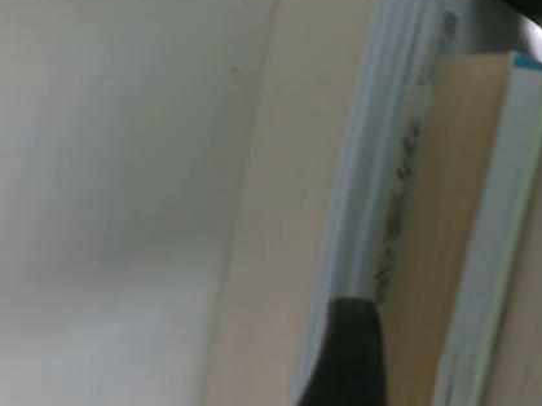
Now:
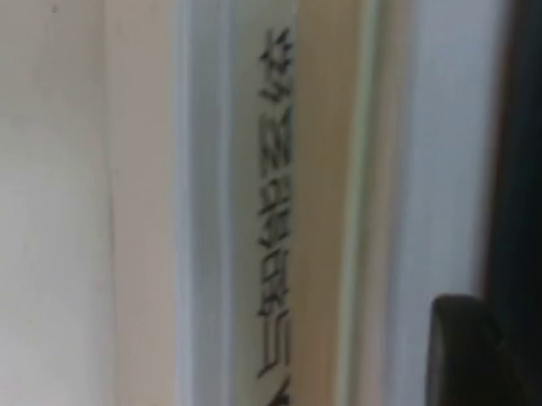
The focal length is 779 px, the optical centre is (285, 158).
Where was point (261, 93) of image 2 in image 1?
[397, 170]
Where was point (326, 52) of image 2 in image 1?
[458, 144]
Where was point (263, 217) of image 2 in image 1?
[375, 282]
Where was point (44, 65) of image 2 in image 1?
[220, 117]
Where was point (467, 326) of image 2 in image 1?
on the gripper
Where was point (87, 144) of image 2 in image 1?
[229, 192]
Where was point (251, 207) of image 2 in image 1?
[371, 268]
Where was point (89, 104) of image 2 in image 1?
[238, 157]
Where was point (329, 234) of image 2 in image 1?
[436, 303]
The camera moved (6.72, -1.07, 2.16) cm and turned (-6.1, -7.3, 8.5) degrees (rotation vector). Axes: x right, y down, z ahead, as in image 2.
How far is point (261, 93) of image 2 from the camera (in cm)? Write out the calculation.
In image 1: (397, 170)
Lens distortion: small
Corrected for the turn = (397, 170) rotated by (6.1, 7.3, -8.5) degrees = (496, 61)
Disparity in x = 496 - 261 = 235 px
Pixels from centre = 496 - 285 = 211 px
Depth = (focal length × move right - pixels from centre × move ahead) / disparity = (779 × 6.72 - 211 × 2.16) / 235 = (5234.88 - 455.76) / 235 = 4779.12 / 235 = 20.3 cm
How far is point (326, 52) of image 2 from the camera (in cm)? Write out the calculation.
In image 1: (458, 144)
Lens distortion: small
Corrected for the turn = (458, 144) rotated by (6.1, 7.3, -8.5) degrees = (557, 24)
Disparity in x = 557 - 326 = 231 px
Pixels from centre = 557 - 285 = 272 px
Depth = (focal length × move right - pixels from centre × move ahead) / disparity = (779 × 6.72 - 272 × 2.16) / 231 = (5234.88 - 587.52) / 231 = 4647.36 / 231 = 20.1 cm
